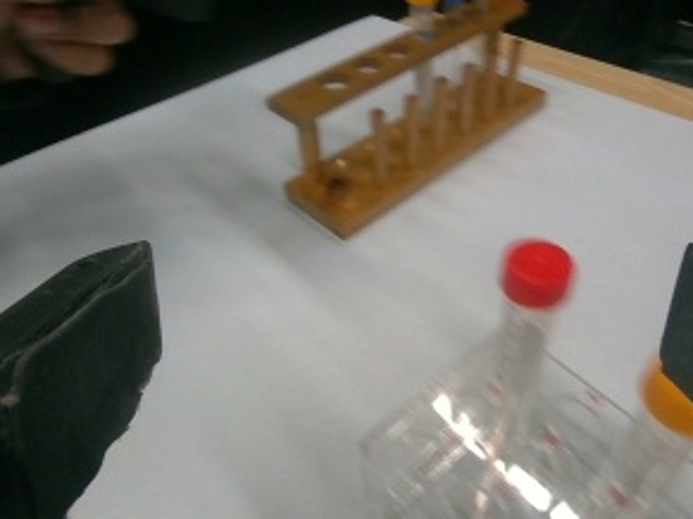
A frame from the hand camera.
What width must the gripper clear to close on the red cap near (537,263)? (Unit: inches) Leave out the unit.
0.7
